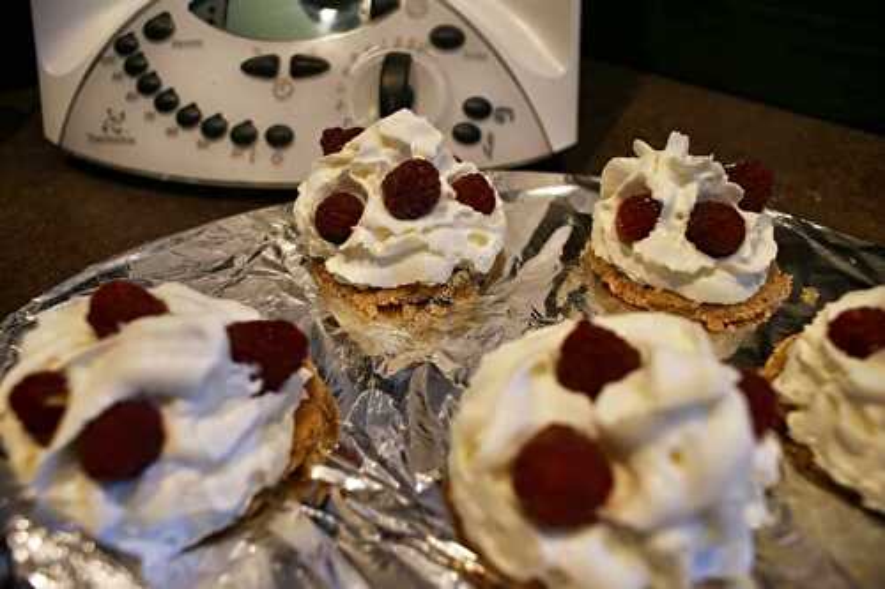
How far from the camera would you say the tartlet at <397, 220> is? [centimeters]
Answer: I'd estimate 47.5 cm.
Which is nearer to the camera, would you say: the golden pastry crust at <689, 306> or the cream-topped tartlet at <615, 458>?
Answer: The cream-topped tartlet is closest.
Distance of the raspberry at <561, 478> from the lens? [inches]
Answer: It's 14.2 in away.
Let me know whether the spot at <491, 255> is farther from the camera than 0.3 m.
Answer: yes
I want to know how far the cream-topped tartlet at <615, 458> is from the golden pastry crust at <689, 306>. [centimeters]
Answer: Around 11.4 cm.
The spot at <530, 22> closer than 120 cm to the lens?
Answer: yes
